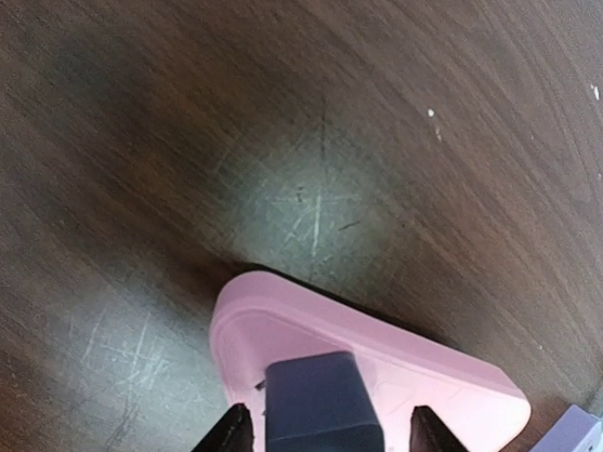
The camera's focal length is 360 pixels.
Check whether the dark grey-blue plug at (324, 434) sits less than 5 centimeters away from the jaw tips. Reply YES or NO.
YES

